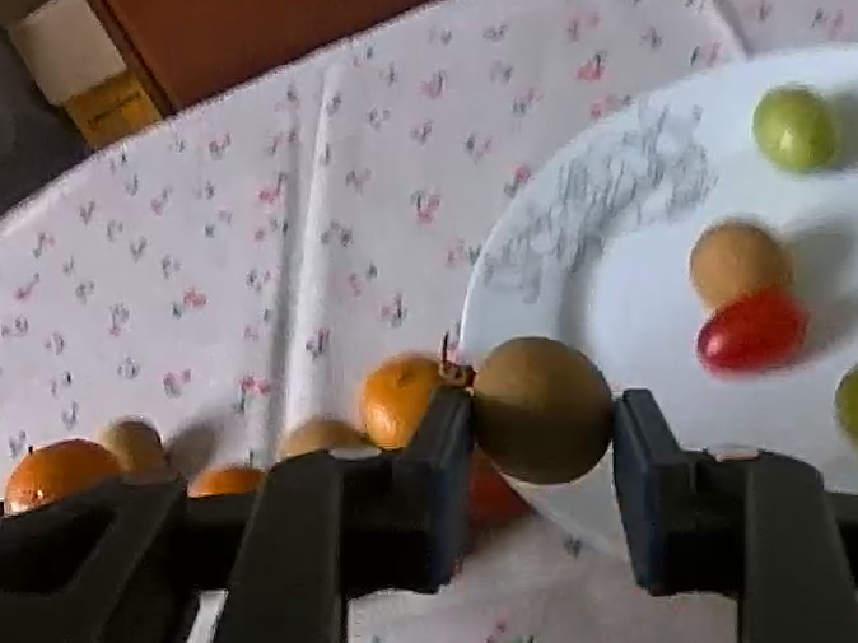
### Starting at the brown fruit @ (539, 397) and applying the offset to the red tomato @ (758, 329) twice, on which side of the red tomato @ (758, 329) do you land, right or left?
right

### If the brown fruit @ (539, 397) were perfectly sharp in this shot, would any blur on the red tomato @ (758, 329) come from it being behind the focus or in front of the focus?
behind the focus

### Imagine a barrier running down the left edge of the frame. Which would be nearer to it sideways, the green fruit @ (793, 121) or the brown fruit @ (539, 397)?
the brown fruit

### Were the two exactly the same model, which would appear tinier in this gripper's view, the red tomato @ (758, 329) or the brown fruit @ (539, 397)?
the red tomato

